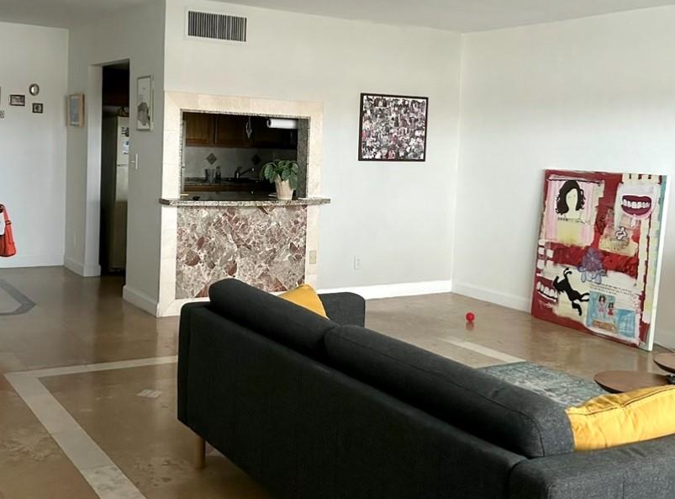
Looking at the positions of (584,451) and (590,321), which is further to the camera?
(590,321)

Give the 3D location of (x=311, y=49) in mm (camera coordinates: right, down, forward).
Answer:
(-229, -1757, 7156)

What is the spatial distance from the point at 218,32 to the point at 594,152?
10.7 feet

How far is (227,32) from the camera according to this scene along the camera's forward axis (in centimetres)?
667

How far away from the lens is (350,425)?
2547mm

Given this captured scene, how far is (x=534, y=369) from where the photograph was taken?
5491 millimetres

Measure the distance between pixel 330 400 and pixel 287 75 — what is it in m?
4.86

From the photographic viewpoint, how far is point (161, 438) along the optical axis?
398 cm

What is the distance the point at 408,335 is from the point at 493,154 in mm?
2334

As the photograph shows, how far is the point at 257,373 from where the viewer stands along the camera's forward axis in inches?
120

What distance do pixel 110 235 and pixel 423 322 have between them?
343cm

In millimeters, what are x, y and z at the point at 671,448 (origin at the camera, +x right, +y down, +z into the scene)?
(829, 491, 2114)

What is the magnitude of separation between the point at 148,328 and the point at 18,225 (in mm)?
3204

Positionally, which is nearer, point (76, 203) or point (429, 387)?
point (429, 387)

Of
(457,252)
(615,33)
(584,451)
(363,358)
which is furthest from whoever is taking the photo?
(457,252)

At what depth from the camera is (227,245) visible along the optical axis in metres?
6.93

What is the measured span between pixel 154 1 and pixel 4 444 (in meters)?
3.99

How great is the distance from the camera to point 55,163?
28.7 ft

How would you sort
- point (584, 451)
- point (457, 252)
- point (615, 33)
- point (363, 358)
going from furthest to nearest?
1. point (457, 252)
2. point (615, 33)
3. point (363, 358)
4. point (584, 451)

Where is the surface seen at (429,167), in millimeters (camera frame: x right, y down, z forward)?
(892, -797, 8039)

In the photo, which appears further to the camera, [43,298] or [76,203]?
[76,203]

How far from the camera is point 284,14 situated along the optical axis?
6.97 m

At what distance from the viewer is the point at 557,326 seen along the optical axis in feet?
22.8
